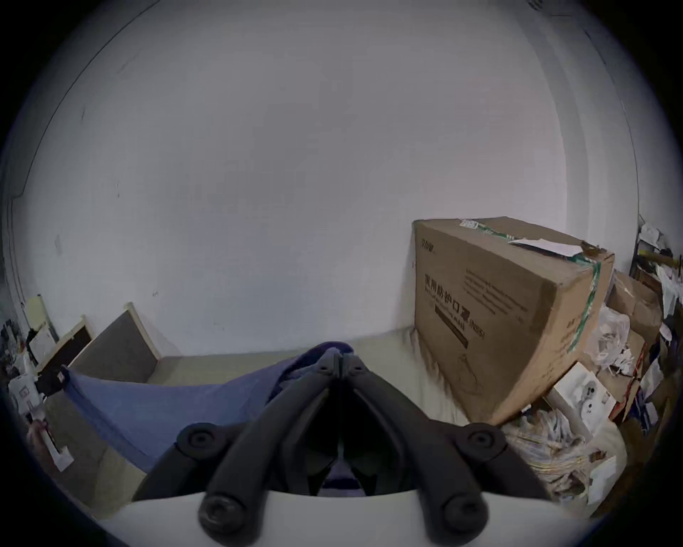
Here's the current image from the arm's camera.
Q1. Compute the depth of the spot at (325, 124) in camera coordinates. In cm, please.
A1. 59.2

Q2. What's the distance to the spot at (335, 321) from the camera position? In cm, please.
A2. 88.6

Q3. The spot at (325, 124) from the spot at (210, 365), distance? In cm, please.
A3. 116.9

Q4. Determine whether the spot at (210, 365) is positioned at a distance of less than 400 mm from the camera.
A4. No

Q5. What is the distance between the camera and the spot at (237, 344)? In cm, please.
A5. 87.9

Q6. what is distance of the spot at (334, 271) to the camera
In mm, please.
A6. 802

